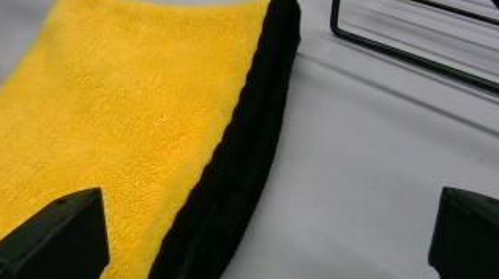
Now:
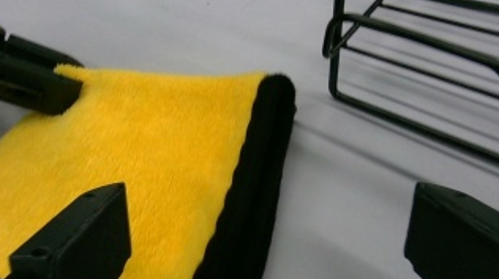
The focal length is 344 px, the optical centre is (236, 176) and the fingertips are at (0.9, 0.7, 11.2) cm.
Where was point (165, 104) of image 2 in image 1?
[180, 31]
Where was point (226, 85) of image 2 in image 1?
[238, 9]
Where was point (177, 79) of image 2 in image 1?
[191, 7]
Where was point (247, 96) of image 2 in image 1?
[257, 17]
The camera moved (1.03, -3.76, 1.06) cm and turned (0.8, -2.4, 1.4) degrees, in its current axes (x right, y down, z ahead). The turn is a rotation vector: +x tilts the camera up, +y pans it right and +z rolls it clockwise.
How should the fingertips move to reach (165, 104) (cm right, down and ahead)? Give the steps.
Same point in image 1: (180, 31)
Lens distortion: small
With the camera's turn undone = (180, 31) rotated by (-0.8, 2.4, -1.4) degrees = (192, 39)
Shift in y = 39 - 104 = -65 px
Pixels from centre = 39 - 176 = -137 px
Depth = (focal length * move down - pixels from centre * move ahead) / shift = (344 * (-3.76) - (-137) * 1.06) / (-65) = (-1293.44 - (-145.22)) / (-65) = -1148.22 / (-65) = 17.7 cm
Right of the camera = (x - centre x) * depth / focal length = (165 - 236) * 17.7 / 344 = -3.7 cm
Down from the camera = (y - centre y) * depth / focal length = (104 - 176) * 17.7 / 344 = -3.7 cm
Offset = (right, down, depth) - fingertips = (-3.7, -3.7, 17.7) - (0.9, 0.7, 11.2) = (-4.6, -4.4, 6.5) cm
If I closed now, would that point be between the fingertips? no
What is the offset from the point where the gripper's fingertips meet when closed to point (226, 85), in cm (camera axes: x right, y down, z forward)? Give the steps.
Same point in image 1: (238, 9)
Lens distortion: small
With the camera's turn undone = (238, 9) rotated by (-0.8, 2.4, -1.4) degrees = (248, 15)
Shift in y = 15 - 85 = -70 px
Pixels from centre = 15 - 176 = -161 px
Depth = (focal length * move down - pixels from centre * move ahead) / shift = (344 * (-3.76) - (-161) * 1.06) / (-70) = (-1293.44 - (-170.66)) / (-70) = -1122.78 / (-70) = 16.0 cm
Right of the camera = (x - centre x) * depth / focal length = (226 - 236) * 16.0 / 344 = -0.5 cm
Down from the camera = (y - centre y) * depth / focal length = (85 - 176) * 16.0 / 344 = -4.2 cm
Offset = (right, down, depth) - fingertips = (-0.5, -4.2, 16.0) - (0.9, 0.7, 11.2) = (-1.4, -4.9, 4.8) cm
If I closed now, would that point be between the fingertips? no
